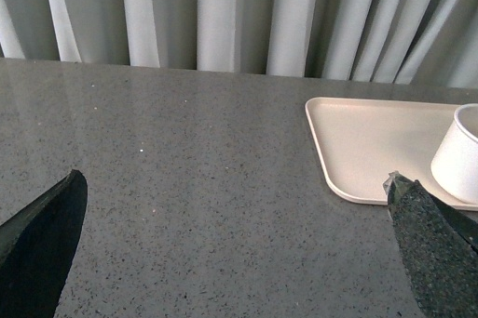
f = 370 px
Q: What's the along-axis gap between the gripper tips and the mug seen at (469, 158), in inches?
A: Close to 9.5 in.
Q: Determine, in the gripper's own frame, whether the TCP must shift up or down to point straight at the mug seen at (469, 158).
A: You'd move down.
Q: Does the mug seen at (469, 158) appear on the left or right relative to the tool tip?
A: Hmm, right.
